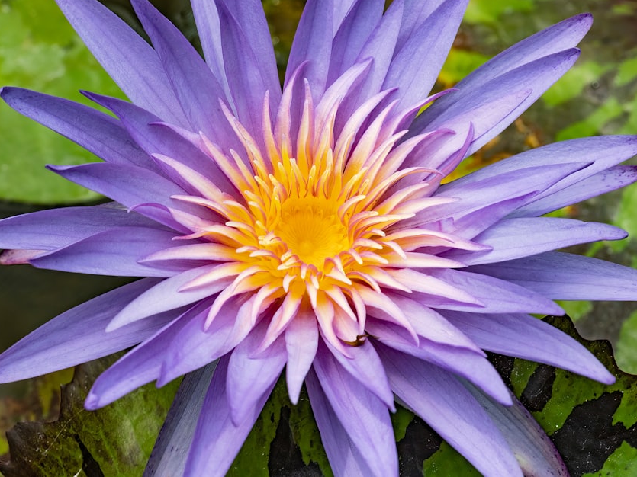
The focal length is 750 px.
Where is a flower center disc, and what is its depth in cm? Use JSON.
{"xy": [312, 229], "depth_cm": 17.5}
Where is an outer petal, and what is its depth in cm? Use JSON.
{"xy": [579, 277], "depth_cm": 15.3}
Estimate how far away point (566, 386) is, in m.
0.172
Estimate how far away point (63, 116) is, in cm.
14.7
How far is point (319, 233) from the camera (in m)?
0.175
